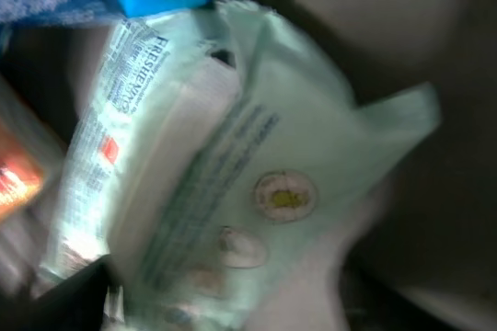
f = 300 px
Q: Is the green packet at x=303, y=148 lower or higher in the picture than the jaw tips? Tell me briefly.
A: In the picture, the green packet at x=303, y=148 appears higher than the jaw tips.
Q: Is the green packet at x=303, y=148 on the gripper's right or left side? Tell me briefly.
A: Confirmed: right.
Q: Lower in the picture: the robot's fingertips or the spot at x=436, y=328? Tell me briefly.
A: The spot at x=436, y=328 is lower in the picture.
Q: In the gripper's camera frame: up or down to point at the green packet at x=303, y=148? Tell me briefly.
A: Up, in the camera frame.
